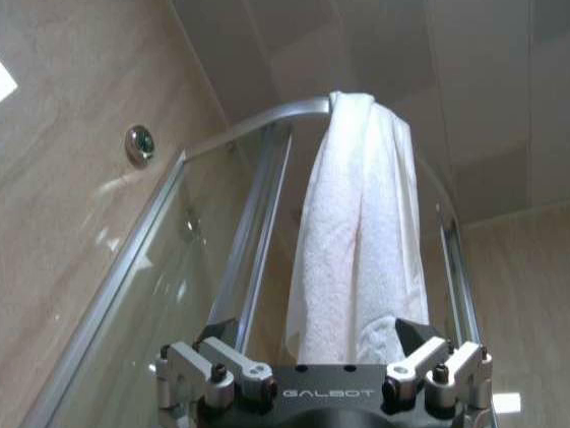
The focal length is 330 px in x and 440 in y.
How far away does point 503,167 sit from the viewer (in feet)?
4.38

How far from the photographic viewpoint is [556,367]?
104.2 cm

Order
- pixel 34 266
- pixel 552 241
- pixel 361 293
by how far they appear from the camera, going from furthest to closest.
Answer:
pixel 552 241 → pixel 34 266 → pixel 361 293

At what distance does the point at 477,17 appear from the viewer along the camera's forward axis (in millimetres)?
1085

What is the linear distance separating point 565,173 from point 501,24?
0.58m

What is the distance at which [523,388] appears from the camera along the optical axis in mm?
1049

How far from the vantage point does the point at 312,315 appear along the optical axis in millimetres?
478

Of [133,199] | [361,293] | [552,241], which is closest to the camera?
[361,293]

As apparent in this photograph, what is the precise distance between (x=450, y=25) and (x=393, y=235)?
84.6 centimetres

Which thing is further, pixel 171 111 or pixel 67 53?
pixel 171 111

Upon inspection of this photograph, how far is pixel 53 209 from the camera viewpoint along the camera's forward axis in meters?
0.79

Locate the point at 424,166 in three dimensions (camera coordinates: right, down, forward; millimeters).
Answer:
(421, -108, 978)

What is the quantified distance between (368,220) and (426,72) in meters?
0.81

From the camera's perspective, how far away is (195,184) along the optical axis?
118.3 centimetres

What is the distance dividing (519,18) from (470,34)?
0.15 meters

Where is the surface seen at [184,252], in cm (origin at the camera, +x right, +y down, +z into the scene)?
(-32.1, 9.3, 107.8)

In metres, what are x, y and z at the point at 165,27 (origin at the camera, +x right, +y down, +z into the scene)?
(-0.441, -0.515, 1.245)

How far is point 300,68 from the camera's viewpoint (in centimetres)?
130.5

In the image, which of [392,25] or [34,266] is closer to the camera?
[34,266]

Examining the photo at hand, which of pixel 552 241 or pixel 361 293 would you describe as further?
pixel 552 241

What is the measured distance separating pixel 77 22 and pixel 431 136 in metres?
1.25

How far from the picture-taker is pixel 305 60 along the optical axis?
1.28 meters

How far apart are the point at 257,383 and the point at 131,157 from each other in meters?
1.01
